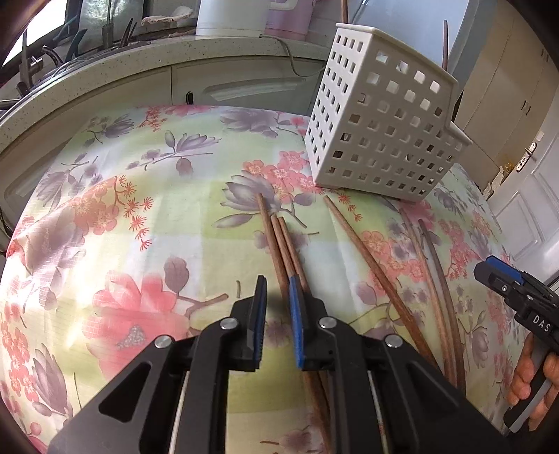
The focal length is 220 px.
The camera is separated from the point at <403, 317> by 13.6 centimetres.
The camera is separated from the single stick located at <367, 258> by 15.9 centimetres.
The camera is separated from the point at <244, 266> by 14.0 centimetres.
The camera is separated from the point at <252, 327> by 7.4 centimetres.
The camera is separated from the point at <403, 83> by 10.5 centimetres.
